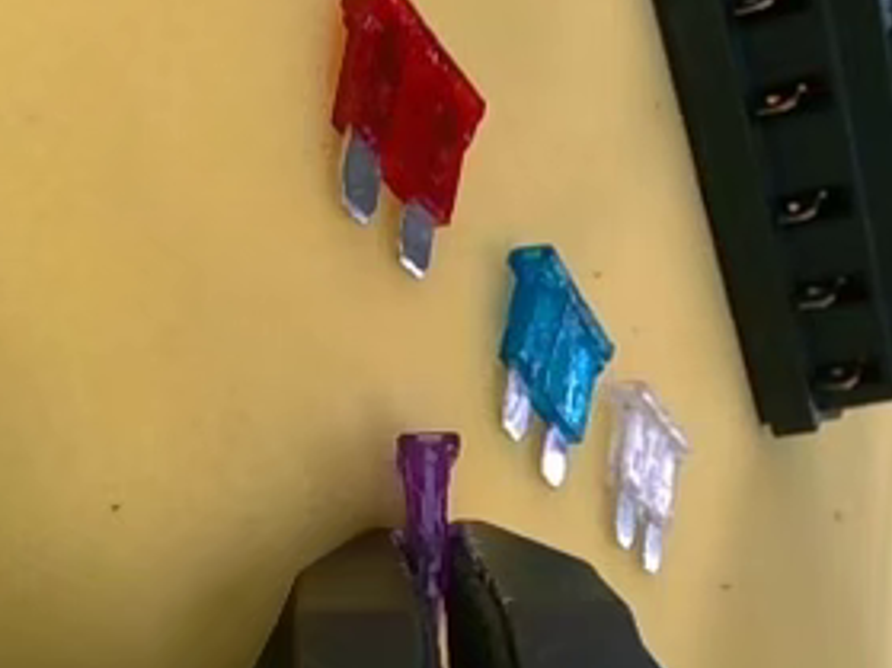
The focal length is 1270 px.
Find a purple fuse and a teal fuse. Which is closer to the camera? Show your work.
Purple fuse: pixel (426, 455), depth: about 9.8 cm
Teal fuse: pixel (554, 353), depth: about 13.0 cm
Comparison: 9.8 < 13.0
Closer to the camera: purple fuse
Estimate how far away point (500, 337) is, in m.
0.127
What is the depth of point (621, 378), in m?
0.156
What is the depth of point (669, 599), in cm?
16.1
